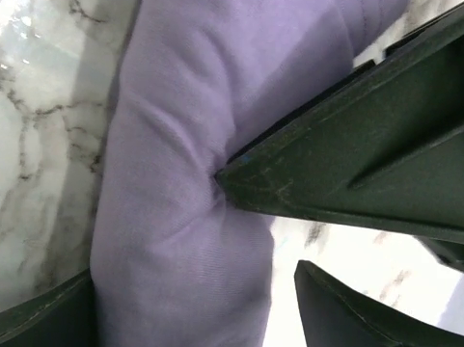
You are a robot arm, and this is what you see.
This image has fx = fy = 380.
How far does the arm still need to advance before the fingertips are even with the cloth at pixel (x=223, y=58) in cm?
2.0 centimeters

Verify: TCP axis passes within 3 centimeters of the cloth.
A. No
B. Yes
A

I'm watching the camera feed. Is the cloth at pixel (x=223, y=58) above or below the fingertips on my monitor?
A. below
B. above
B

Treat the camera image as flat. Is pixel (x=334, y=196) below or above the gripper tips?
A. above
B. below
A

